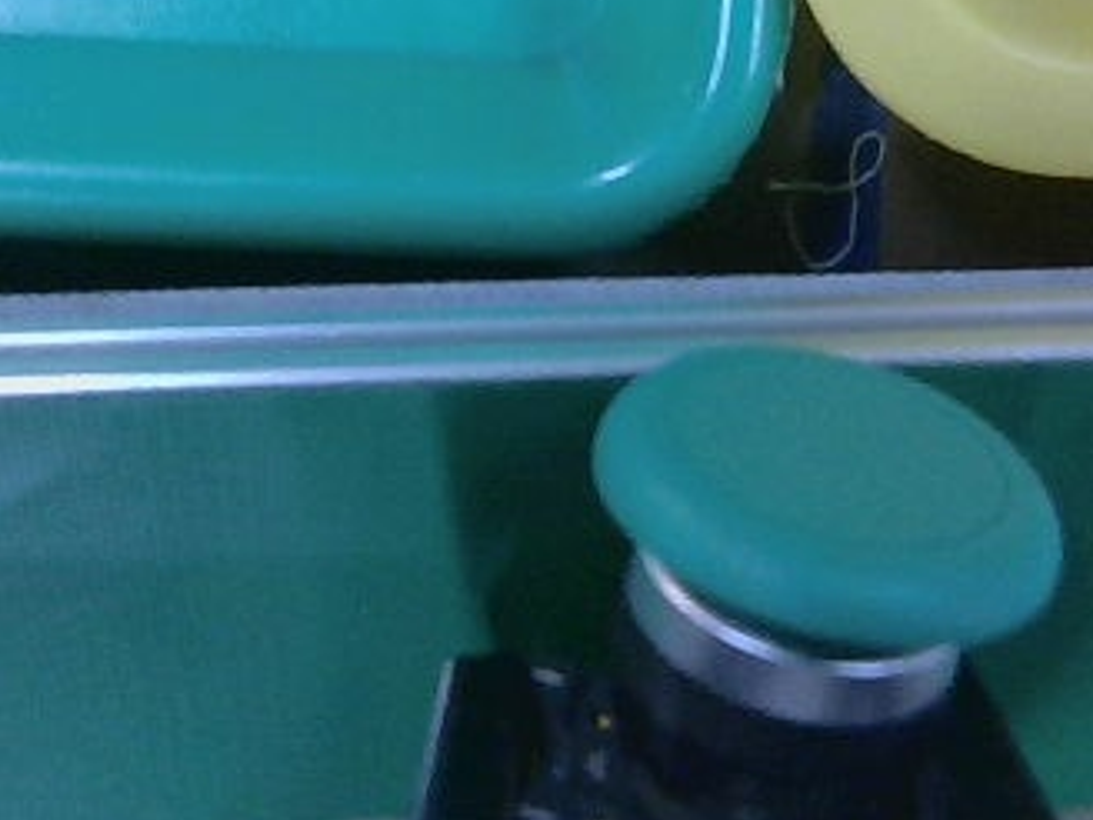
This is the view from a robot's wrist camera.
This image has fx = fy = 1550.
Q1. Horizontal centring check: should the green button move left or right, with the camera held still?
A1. Left.

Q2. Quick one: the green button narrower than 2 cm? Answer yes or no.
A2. No.

